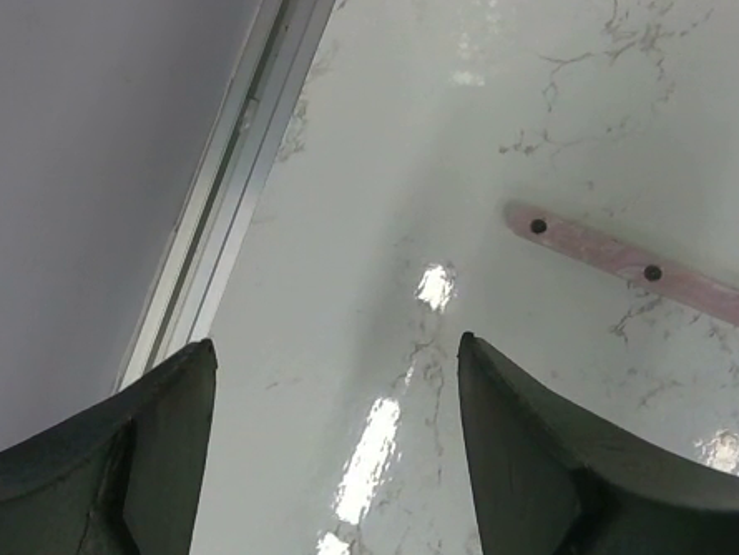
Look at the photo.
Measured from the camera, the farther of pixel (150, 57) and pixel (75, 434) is pixel (150, 57).
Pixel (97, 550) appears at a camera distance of 3.0 inches.
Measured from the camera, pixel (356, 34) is 11.0 inches away.
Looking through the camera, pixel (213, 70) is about 12.7 inches away.
